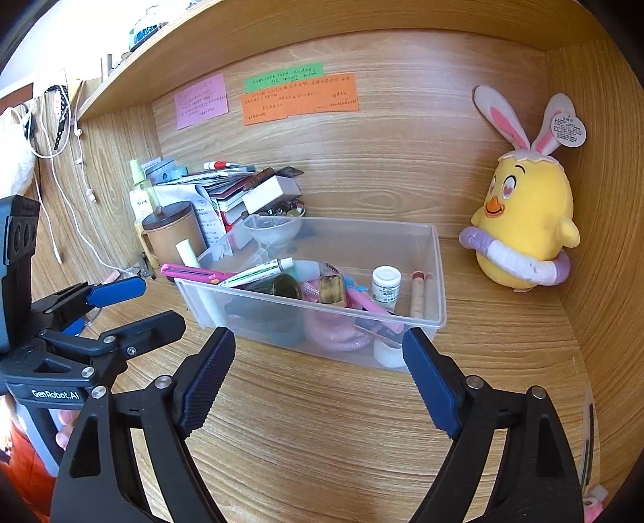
Given the spot at 217,188 and the bin at 437,257, return the one farther from the camera. The spot at 217,188
Pick the farther one: the spot at 190,250 or the spot at 480,395. The spot at 190,250
how much further is the spot at 186,162 than the spot at 149,328 from the cam
Roughly is fine. 365 millimetres
Tell me the distance between the spot at 510,366 and the bin at 437,257. Roughly is fine. 138 millimetres
What is the true 3D distance from the spot at 217,188 to the spot at 186,162? Roughly is fine. 211 millimetres
At what distance from the camera does the spot at 510,366 appear? Roughly is fine. 175 millimetres
